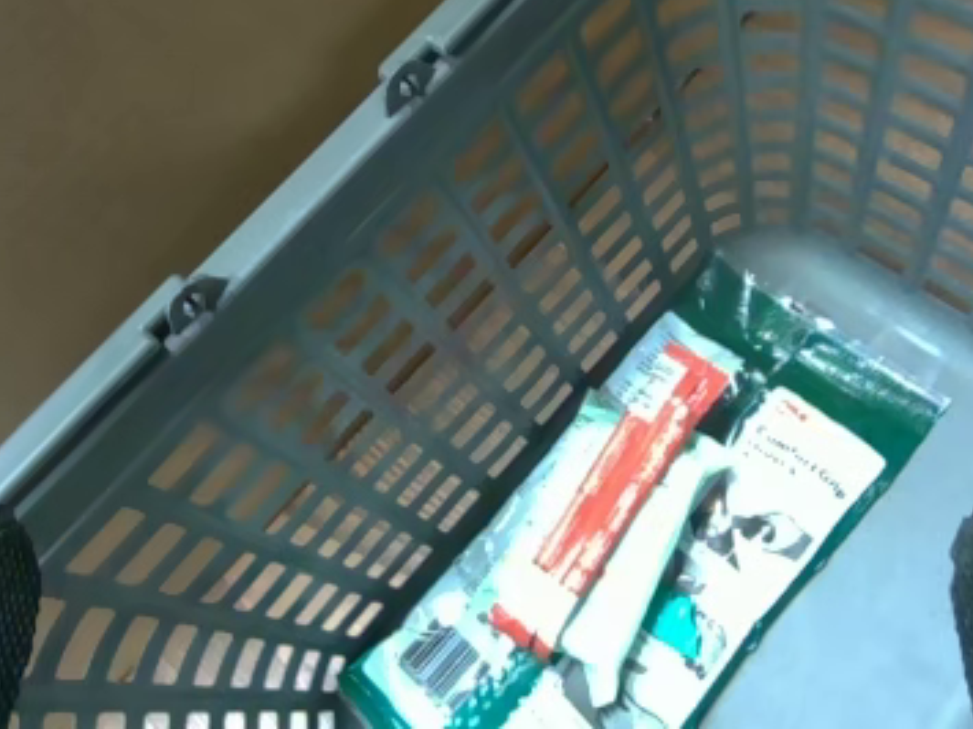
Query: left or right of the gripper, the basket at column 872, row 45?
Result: Right
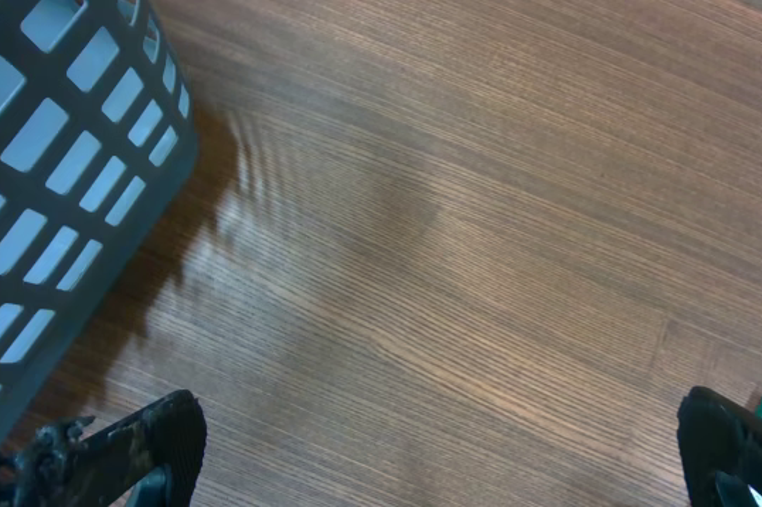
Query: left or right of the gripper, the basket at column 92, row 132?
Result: Left
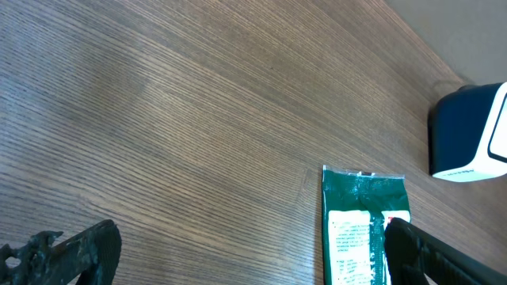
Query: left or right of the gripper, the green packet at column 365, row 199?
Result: Right
